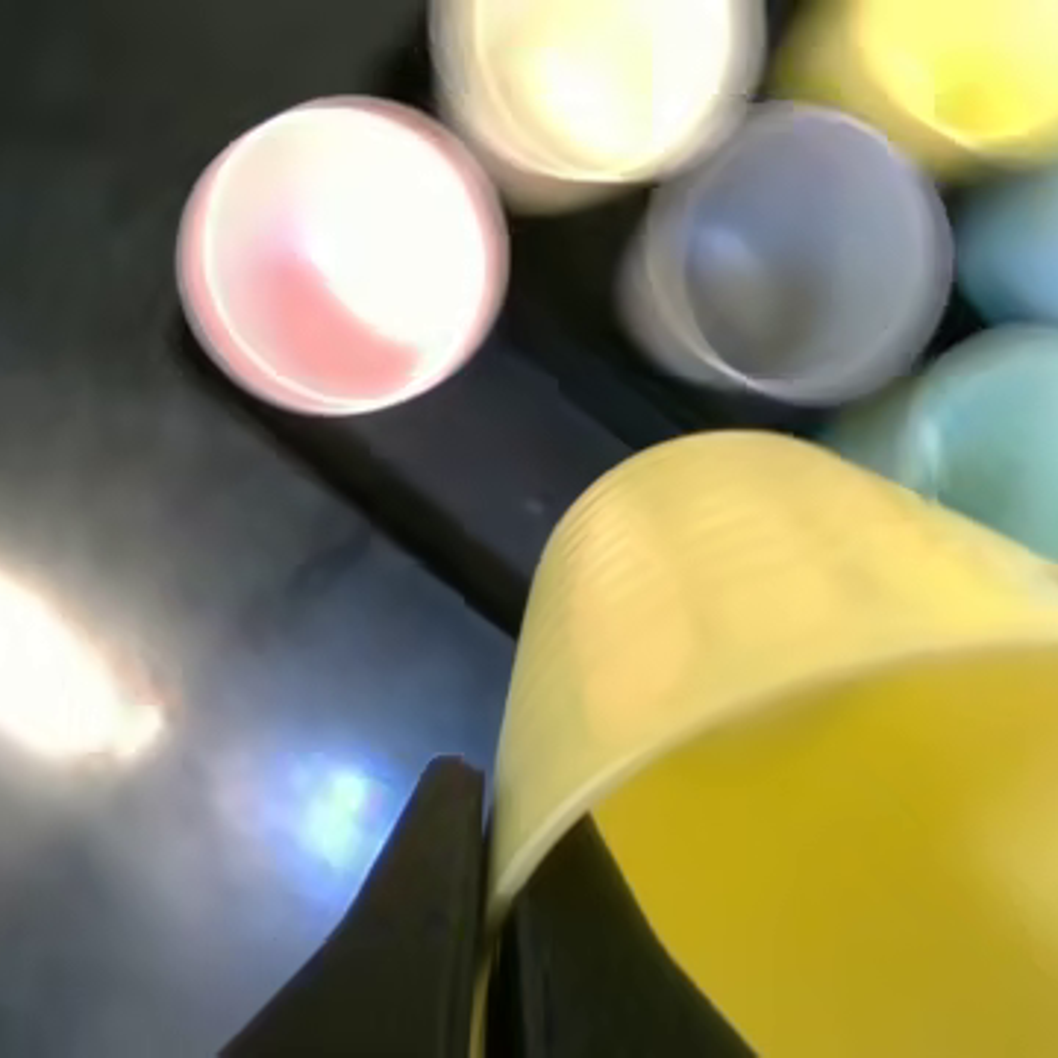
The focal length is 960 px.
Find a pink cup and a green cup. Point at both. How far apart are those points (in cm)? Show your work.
Pink cup: pixel (342, 254), depth: about 26.0 cm
Green cup: pixel (1009, 430), depth: about 26.5 cm
Gap in the image plane: about 19.2 cm
Depth gap = 26.5 - 26.0 = 0.5 cm
Straight-line distance = sqrt(gap in the image plane^2 + depth gap^2) = sqrt(19.2^2 + 0.5^2) = 19.2 cm
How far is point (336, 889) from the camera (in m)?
0.331
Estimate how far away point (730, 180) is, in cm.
25.6
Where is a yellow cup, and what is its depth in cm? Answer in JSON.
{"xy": [983, 77], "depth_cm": 26.0}
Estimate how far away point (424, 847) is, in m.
0.077
